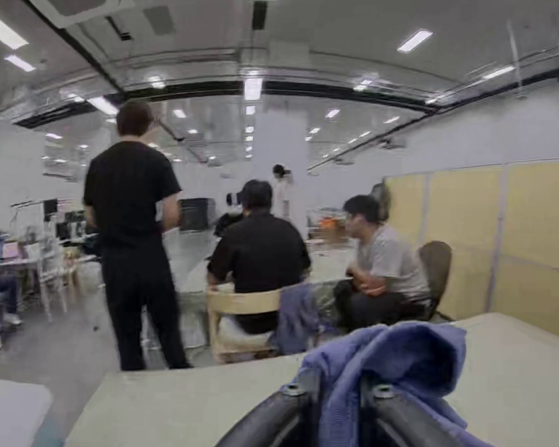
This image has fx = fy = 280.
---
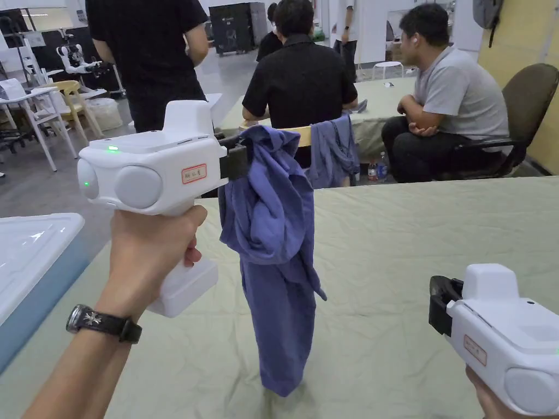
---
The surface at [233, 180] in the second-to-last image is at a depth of 8.1 m.
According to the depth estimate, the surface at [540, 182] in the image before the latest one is 1.2 m from the camera.
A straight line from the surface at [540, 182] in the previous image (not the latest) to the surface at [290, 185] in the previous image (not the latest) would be 5.6 m long.
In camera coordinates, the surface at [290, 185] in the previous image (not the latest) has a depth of 6.6 m.
